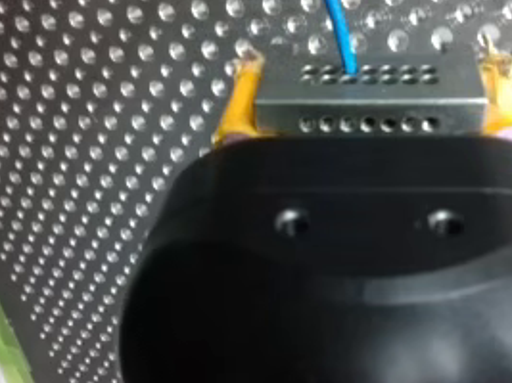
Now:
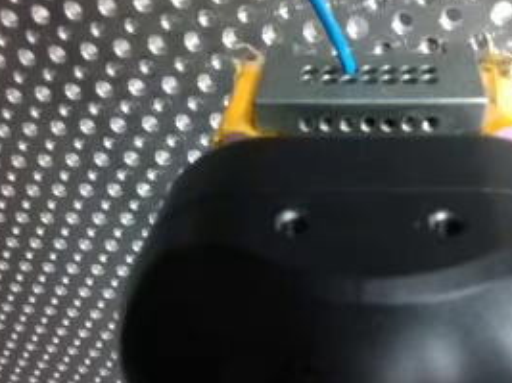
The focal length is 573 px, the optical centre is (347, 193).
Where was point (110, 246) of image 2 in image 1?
hidden
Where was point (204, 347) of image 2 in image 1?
on the gripper
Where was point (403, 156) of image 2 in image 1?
on the gripper
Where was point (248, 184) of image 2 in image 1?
on the gripper
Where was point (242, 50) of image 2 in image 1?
hidden
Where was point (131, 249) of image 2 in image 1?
hidden
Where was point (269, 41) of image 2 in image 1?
hidden
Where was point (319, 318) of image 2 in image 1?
on the gripper
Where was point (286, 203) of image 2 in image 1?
on the gripper
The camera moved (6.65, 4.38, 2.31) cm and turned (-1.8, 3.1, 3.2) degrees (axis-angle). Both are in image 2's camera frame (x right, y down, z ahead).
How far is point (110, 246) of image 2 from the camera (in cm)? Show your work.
In image 1: hidden, so can't triangulate
Estimated depth ≈ 36.6 cm
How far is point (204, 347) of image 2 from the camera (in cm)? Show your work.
In image 1: it moves with the camera, so can't triangulate
Estimated depth ≈ 7.1 cm
